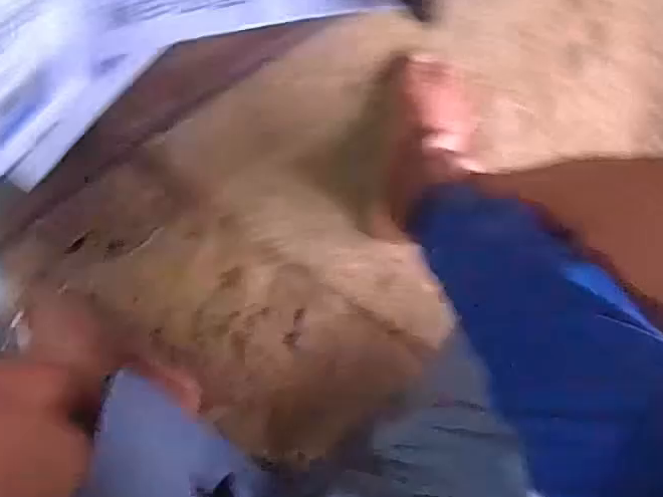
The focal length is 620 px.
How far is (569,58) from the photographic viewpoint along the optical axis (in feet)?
2.789

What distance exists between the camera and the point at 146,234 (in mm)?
664

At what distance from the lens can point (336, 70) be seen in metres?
0.734

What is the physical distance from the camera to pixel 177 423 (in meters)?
0.424

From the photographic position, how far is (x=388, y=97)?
29.87 inches

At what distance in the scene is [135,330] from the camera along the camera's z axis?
26.38 inches

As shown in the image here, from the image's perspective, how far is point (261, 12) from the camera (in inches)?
18.88

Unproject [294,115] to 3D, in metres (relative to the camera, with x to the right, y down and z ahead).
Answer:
(-0.045, -0.157, 0.717)

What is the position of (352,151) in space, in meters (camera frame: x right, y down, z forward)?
(0.025, -0.118, 0.750)

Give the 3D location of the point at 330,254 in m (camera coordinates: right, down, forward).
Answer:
(-0.001, 0.007, 0.753)

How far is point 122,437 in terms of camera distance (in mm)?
356

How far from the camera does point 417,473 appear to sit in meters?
0.431
